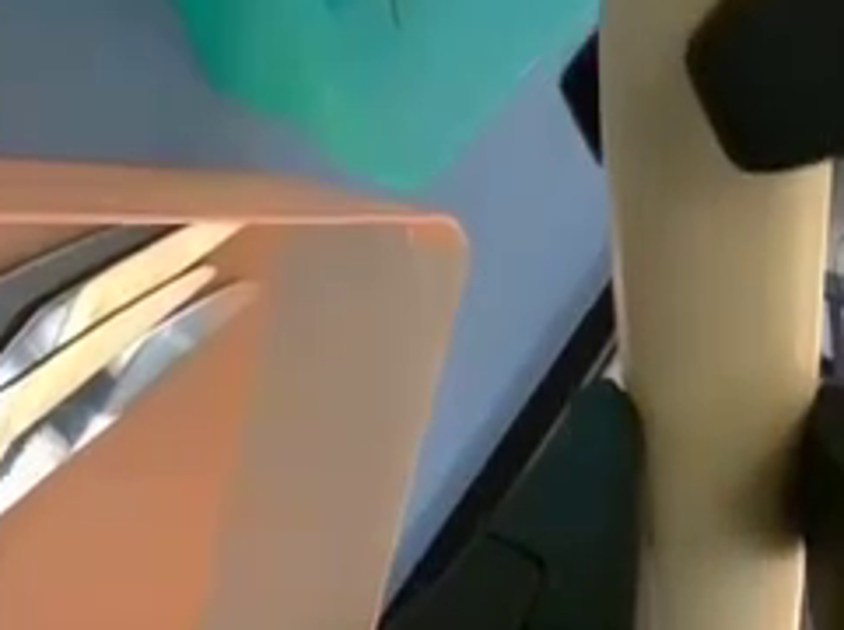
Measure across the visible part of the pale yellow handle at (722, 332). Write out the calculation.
Real size ≈ 1.7 cm
Endpoints: (622, 327), (818, 338)
Size in pixels = √((818 - 622)² + (338 - 327)²) = 196 px
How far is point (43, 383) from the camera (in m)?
0.294
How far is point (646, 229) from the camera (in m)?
0.094
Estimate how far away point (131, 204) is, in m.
0.267
